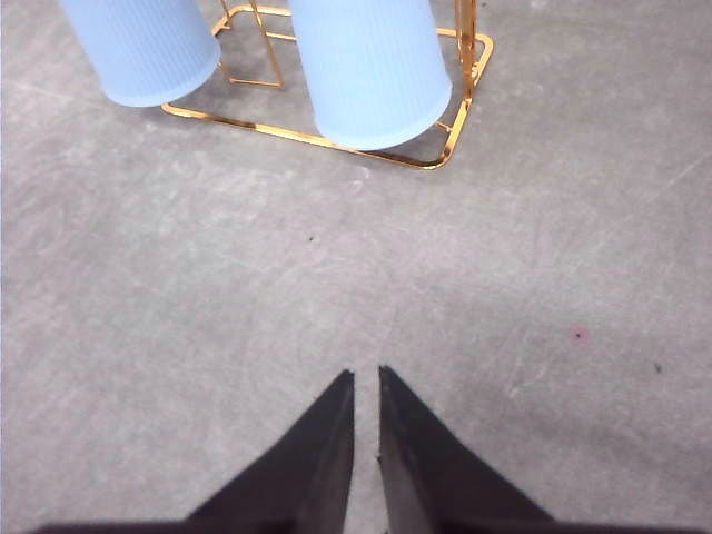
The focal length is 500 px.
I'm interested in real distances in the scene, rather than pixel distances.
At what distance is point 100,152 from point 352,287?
22.8 cm

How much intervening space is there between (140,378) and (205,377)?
37 mm

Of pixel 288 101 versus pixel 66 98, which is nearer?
pixel 288 101

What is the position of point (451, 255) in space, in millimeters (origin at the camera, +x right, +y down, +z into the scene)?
(49, -6, 287)

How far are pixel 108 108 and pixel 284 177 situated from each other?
174mm

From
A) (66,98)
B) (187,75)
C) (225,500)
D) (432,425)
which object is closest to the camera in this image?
(225,500)

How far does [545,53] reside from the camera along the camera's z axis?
0.35 m

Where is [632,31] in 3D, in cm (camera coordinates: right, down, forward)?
(18.7, -16.4, 35.3)

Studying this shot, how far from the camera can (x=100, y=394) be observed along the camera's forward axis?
0.906 feet

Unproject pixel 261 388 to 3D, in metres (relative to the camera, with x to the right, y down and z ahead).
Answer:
(-0.054, 0.065, 0.264)

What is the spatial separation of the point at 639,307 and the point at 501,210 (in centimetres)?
8.9

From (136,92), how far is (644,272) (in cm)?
32.0

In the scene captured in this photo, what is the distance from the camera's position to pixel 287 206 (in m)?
0.32

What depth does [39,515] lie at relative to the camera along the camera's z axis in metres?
0.25

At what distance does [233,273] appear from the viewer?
0.30 m

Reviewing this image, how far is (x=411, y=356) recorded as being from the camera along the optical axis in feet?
0.85

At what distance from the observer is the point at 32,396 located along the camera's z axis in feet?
0.92

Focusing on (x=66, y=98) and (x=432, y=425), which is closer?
(x=432, y=425)

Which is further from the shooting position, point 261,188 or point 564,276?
point 261,188

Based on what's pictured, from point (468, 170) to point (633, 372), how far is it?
0.15m

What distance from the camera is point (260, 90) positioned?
0.38 metres

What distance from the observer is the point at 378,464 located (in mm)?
237

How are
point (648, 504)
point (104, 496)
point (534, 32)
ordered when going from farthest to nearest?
1. point (534, 32)
2. point (104, 496)
3. point (648, 504)
